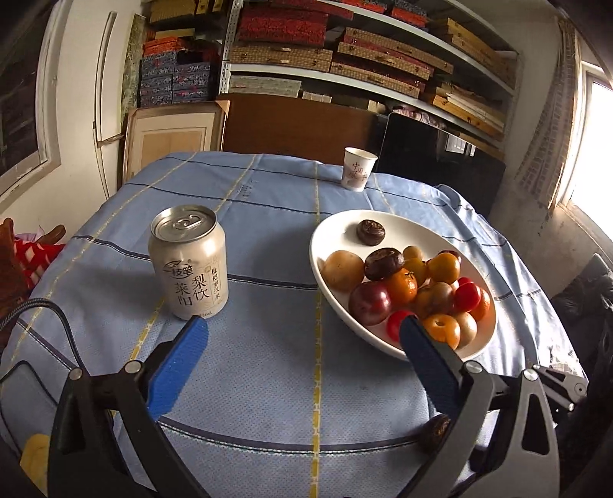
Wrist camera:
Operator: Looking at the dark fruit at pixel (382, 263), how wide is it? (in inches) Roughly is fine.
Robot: About 1 inch
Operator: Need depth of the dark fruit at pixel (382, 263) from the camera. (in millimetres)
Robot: About 218 millimetres
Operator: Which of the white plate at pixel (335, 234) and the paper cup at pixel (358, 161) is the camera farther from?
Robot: The paper cup
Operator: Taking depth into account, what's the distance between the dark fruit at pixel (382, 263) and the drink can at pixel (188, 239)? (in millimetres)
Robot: About 171 millimetres
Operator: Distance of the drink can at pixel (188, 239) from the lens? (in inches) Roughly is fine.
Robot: About 6 inches
